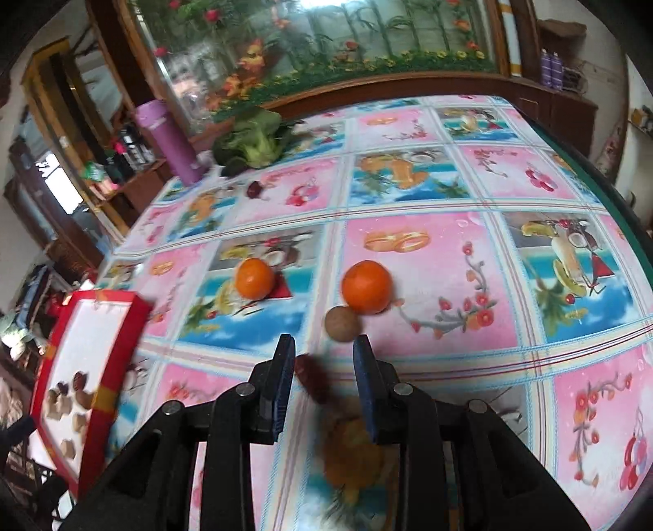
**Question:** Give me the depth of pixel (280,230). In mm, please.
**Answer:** 248 mm

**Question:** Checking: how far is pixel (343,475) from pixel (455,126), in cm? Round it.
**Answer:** 45 cm

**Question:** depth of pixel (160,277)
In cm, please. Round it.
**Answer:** 27 cm

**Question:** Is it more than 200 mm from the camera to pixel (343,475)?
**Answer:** no

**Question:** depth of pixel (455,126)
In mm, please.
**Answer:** 308 mm

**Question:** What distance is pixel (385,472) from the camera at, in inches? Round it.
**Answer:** 4 in

